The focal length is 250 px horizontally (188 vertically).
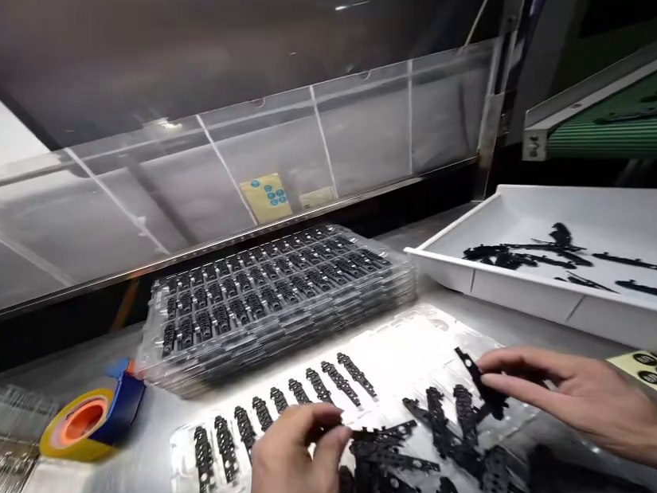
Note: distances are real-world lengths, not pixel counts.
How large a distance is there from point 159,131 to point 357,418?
0.65 meters

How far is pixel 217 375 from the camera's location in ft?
1.26

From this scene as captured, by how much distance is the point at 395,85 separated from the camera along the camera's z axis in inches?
22.27

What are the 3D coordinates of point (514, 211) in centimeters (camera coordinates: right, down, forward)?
(44.1, -11.0, 68.9)

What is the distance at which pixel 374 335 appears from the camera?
17.35 inches

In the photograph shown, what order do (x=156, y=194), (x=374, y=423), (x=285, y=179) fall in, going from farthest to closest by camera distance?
(x=285, y=179)
(x=156, y=194)
(x=374, y=423)

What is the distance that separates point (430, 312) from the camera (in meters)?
0.47

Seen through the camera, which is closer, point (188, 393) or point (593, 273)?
point (188, 393)

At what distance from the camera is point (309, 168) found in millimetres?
553

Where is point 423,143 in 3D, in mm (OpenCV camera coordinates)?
(219, -327, 661)

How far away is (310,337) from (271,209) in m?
0.38

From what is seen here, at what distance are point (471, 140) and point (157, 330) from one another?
36.91 inches

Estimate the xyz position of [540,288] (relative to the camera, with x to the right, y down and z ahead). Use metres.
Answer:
(0.290, 0.079, 0.395)

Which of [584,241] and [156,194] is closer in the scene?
[156,194]

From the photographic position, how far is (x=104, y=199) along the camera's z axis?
41.4cm

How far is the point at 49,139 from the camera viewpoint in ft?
1.17

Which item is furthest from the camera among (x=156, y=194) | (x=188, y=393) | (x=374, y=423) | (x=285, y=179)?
(x=285, y=179)

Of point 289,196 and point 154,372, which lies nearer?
point 154,372

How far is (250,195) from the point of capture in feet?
1.76

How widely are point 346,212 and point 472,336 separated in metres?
1.32

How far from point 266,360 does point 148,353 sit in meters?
0.20

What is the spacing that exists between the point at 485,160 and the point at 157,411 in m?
1.04

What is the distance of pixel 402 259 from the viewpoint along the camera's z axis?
0.46 m
